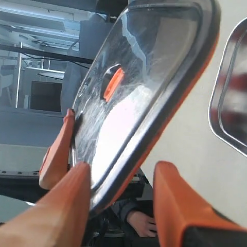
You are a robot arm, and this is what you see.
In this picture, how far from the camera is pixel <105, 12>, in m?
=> Roughly 2.037 m.
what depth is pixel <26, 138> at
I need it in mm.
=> Roughly 1617 mm.
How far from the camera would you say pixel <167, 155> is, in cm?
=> It's about 63.0 cm away.
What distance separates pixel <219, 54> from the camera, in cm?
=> Depth: 45.7 cm.
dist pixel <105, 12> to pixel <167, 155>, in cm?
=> Roughly 173.6 cm in a straight line.
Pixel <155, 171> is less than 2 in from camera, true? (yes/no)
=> no
